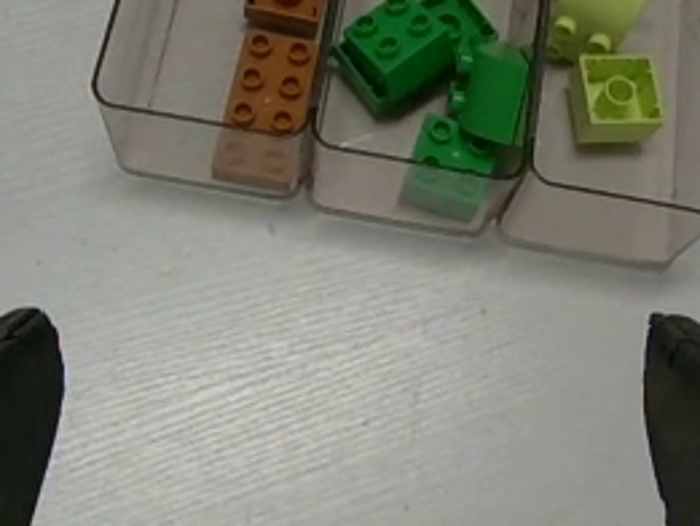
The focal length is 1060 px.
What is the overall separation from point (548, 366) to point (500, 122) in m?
0.10

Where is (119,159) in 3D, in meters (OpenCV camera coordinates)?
(-0.091, -0.041, 0.417)

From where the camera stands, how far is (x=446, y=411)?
40.5cm

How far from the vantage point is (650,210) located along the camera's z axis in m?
0.38

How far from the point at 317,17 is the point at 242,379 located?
15.4cm

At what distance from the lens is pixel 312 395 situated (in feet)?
1.32

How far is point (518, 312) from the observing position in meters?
0.42

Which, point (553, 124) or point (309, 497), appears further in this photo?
point (553, 124)

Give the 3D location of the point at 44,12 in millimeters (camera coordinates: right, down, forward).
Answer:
(-129, -106, 446)

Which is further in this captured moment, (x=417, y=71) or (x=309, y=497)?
(x=417, y=71)

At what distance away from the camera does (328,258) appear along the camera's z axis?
0.42m

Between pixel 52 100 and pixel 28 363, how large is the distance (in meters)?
0.31

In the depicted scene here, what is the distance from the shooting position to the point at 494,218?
415 mm

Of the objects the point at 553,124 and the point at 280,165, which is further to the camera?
the point at 553,124

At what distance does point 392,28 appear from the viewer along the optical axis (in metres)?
0.42

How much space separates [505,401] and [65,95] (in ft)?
0.71

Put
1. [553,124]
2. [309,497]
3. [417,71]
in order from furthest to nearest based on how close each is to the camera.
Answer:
[553,124] > [417,71] > [309,497]

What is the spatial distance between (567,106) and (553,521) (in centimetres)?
17.5

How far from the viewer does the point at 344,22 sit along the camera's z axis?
0.46 metres

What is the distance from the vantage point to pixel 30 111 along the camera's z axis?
0.43 metres

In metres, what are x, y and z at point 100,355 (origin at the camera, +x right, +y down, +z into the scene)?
(-0.093, 0.034, 0.401)

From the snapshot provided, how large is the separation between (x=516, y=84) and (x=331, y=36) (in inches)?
2.89

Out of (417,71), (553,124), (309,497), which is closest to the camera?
(309,497)
